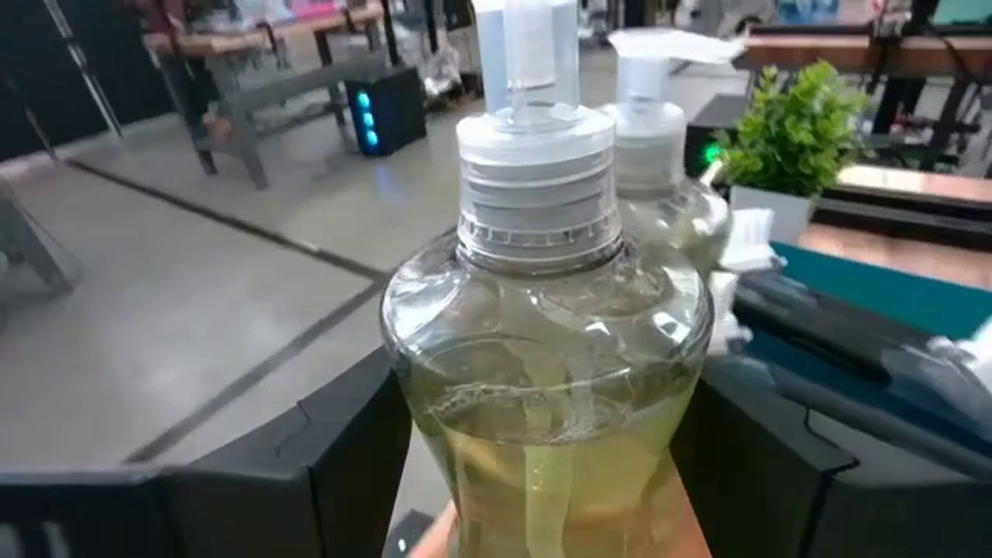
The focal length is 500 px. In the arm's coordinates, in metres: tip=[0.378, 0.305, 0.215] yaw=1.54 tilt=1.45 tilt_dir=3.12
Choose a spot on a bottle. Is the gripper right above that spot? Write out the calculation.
Bottle: at (549, 326)
Where the gripper would land: (545, 370)
Gap right in the picture: about 0.001 m
Gap up in the picture: about -0.020 m, after correcting for the viewing angle (in raw pixels, the point is above the landing spot)
Picture right, in the arm's axes = (cos(yaw), sin(yaw)) = (cos(1.54), sin(1.54)) = (0.031, 1.000)
Picture up, in the arm's axes = (-sin(yaw), cos(yaw)) = (-1.000, 0.031)
Move = gap right * picture right + gap up * picture up = 0.001 * (0.031, 1.000) + (-0.020) * (-1.000, 0.031) = (0.020, 0.000) m
Goal = tip + move = (0.378, 0.305) + (0.020, 0.000) = (0.398, 0.305) m
Distance to move = sqrt(0.020^2 + 0.000^2) = 0.02000 m
Lined up (within 0.02 m)? 0.02000 >= 0.02, so no
